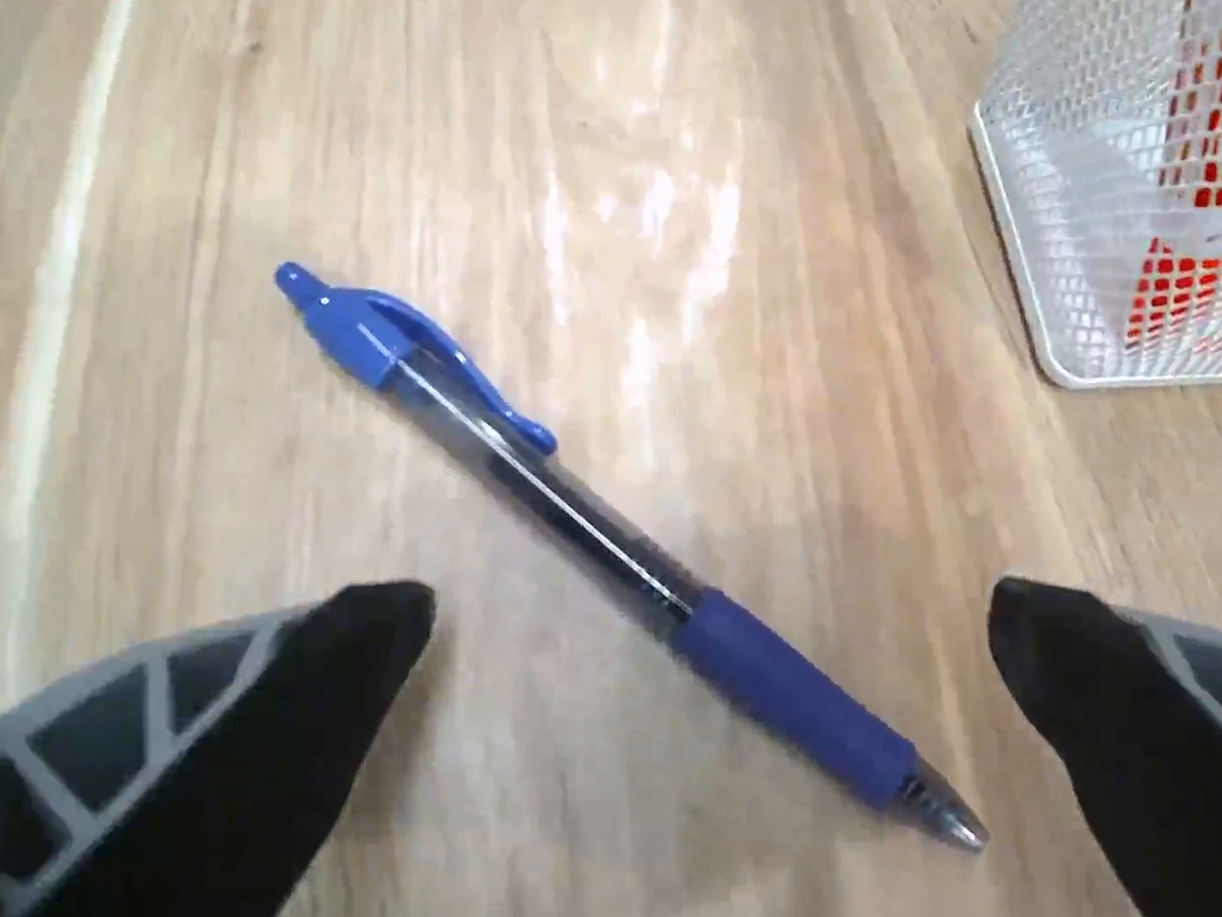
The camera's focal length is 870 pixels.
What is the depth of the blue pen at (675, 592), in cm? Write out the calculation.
Physical size ≈ 14.2 cm
Edges: (292, 263), (976, 850)
Apparent size = sqrt((976 - 292)^2 + (850 - 263)^2) = 901 px
Depth = focal length * physical size / apparent size = 870 * 14.2 / 901 = 13.7 cm
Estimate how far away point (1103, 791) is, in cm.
8.6
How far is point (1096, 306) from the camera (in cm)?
15.1
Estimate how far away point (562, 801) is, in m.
0.121
